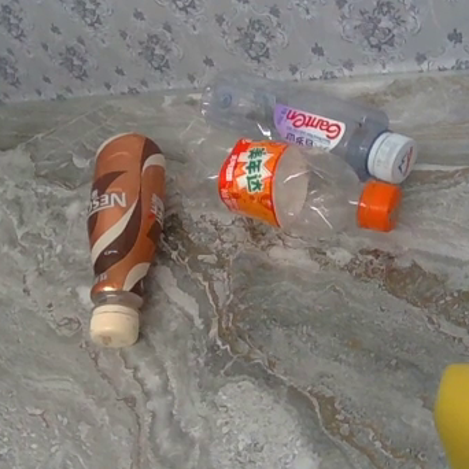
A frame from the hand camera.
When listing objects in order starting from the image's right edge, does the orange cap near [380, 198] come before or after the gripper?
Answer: before
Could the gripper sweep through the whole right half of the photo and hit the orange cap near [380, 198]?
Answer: yes
